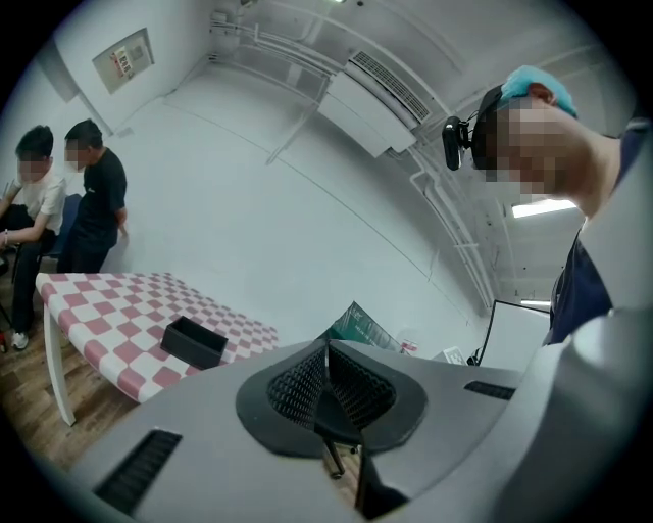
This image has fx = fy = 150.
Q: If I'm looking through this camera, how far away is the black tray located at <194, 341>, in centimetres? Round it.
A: Approximately 37 cm
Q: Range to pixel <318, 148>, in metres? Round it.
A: Approximately 1.46 m
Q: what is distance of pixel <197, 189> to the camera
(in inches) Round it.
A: Approximately 40 in
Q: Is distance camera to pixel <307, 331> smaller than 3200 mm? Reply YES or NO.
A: YES
